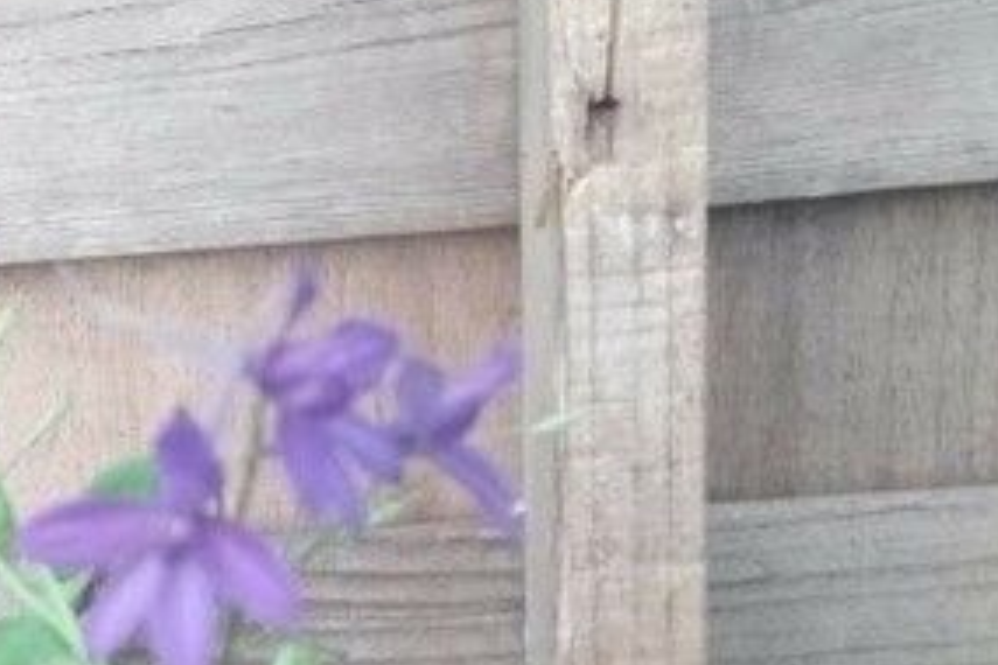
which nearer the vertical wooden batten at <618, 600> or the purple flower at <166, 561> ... The purple flower.
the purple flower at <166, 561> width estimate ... 3.7 cm.
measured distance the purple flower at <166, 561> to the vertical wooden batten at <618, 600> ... 24.6 cm.
